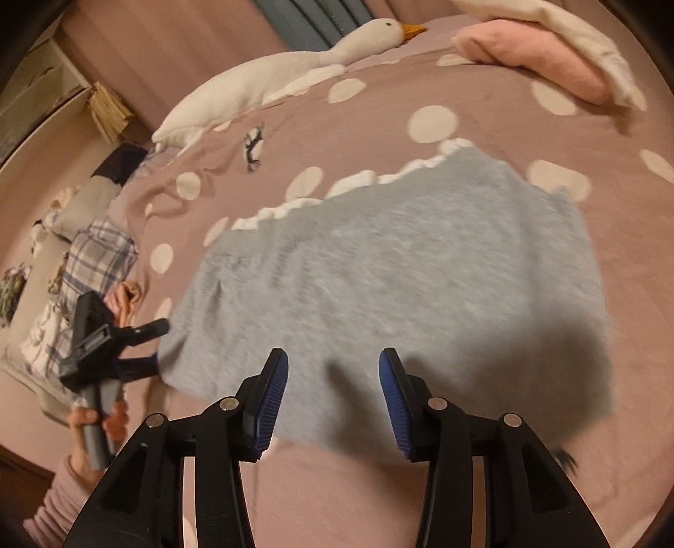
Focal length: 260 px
further back: the spot at pixel 402,281 or the spot at pixel 470,298: The spot at pixel 402,281.
far object the spot at pixel 467,257 vs the spot at pixel 477,420: The spot at pixel 467,257.
the spot at pixel 432,404 vs the spot at pixel 378,84 closest: The spot at pixel 432,404.
direct distance the spot at pixel 470,298–the spot at pixel 161,316: 18.0 inches.
